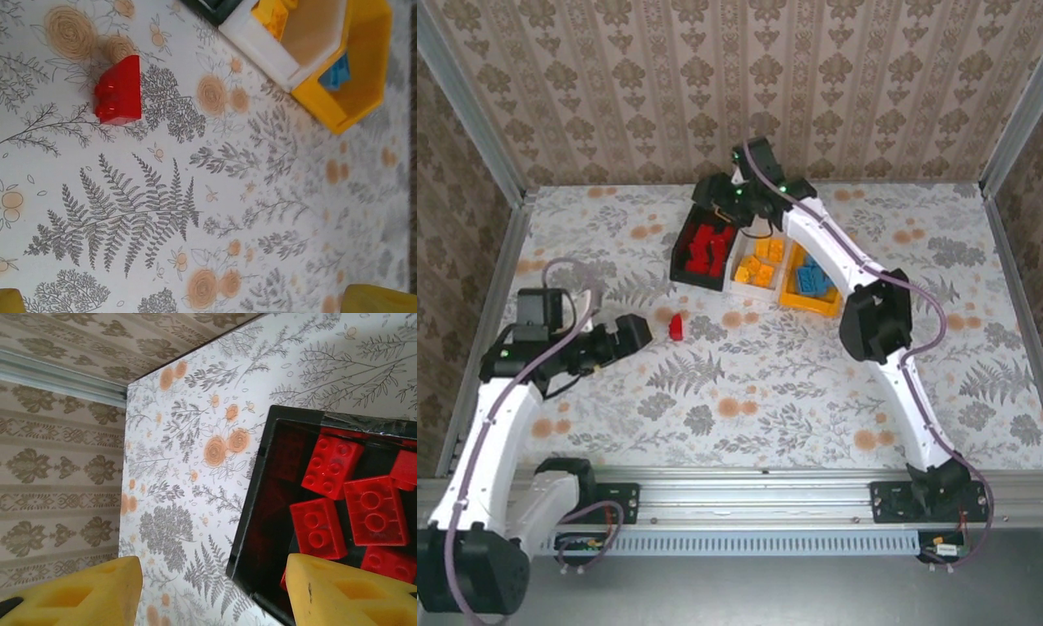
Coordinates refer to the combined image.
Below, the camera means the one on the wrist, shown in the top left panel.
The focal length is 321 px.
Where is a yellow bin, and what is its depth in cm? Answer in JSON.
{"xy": [367, 60], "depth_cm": 43.5}
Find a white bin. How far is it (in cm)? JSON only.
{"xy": [260, 48], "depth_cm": 32.0}
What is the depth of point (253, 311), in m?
0.363
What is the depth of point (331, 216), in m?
0.478
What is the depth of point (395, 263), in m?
0.636
